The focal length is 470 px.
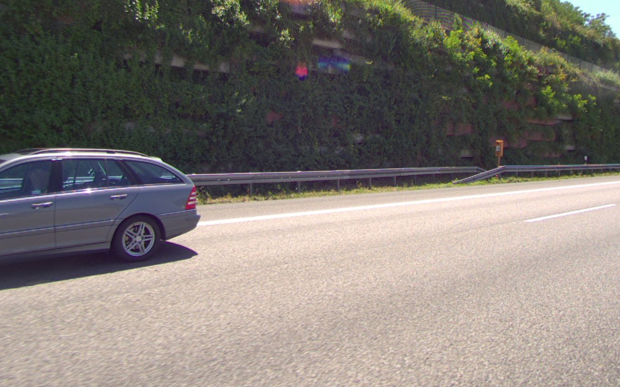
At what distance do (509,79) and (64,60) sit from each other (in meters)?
28.8

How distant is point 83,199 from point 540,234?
296 inches

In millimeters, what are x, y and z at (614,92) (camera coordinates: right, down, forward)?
(30016, -9610, 46722)

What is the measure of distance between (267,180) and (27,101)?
7.13 meters

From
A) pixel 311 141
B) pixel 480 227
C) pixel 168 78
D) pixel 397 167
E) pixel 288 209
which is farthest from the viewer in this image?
pixel 397 167

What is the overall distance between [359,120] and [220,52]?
23.9 ft

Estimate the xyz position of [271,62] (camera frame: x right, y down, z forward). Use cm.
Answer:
(-157, -522, 1924)

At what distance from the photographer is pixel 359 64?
22.2 meters

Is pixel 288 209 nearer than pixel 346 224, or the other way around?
pixel 346 224

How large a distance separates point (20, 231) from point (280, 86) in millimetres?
14834

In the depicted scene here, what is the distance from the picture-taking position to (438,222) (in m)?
9.98

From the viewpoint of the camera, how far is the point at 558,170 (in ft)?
110

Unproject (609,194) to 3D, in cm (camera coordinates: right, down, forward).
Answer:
(1043, 2, 1679)

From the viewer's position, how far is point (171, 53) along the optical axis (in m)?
16.0

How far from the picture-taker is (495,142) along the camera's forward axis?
99.5 ft

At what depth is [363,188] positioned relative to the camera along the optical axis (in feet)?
58.2

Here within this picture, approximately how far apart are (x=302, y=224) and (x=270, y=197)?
514 centimetres

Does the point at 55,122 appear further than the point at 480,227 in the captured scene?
Yes

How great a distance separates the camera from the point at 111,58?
14.8 metres

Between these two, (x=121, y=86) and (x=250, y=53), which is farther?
(x=250, y=53)

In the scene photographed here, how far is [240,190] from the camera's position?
16.6 m

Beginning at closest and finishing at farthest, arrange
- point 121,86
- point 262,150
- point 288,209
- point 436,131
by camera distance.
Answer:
point 288,209, point 121,86, point 262,150, point 436,131

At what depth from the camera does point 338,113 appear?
2108 cm
